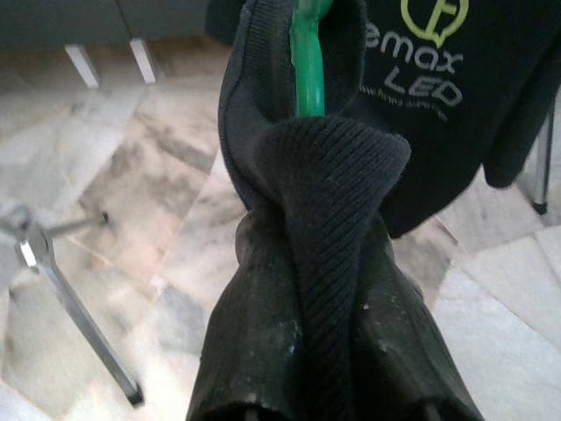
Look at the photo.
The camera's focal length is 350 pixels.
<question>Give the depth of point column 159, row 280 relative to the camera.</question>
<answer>approx. 81.4 centimeters</answer>
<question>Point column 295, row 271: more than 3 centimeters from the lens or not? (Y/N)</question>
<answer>Y</answer>
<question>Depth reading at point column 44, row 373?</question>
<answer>approx. 71.9 centimeters</answer>
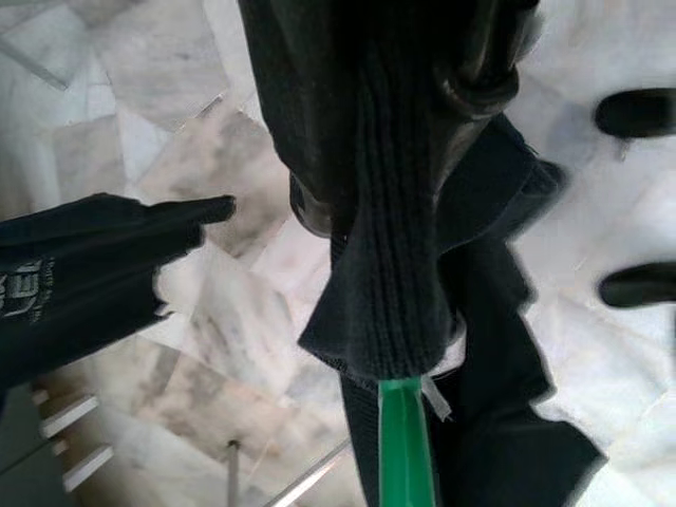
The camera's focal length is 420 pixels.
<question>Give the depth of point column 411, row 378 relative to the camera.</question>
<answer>approx. 7.5 centimeters</answer>
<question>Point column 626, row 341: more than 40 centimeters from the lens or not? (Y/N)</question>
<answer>Y</answer>
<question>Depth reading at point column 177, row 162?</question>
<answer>approx. 98.0 centimeters</answer>
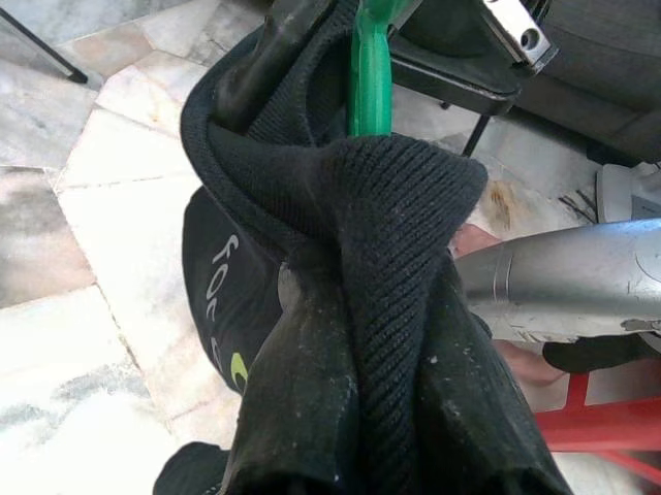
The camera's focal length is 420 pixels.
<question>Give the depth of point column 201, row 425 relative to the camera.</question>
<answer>approx. 74.1 centimeters</answer>
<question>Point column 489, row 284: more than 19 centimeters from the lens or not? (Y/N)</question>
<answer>Y</answer>
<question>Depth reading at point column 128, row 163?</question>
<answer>approx. 90.4 centimeters</answer>
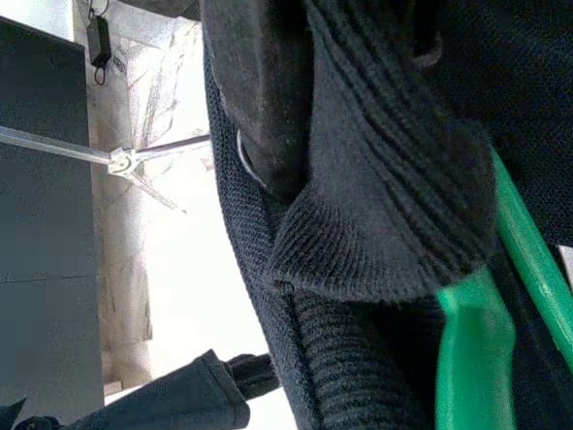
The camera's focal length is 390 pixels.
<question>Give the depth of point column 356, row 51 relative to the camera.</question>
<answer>approx. 6.1 centimeters</answer>
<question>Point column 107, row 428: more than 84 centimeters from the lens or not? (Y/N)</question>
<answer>N</answer>
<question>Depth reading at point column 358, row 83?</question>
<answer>approx. 6.2 centimeters</answer>
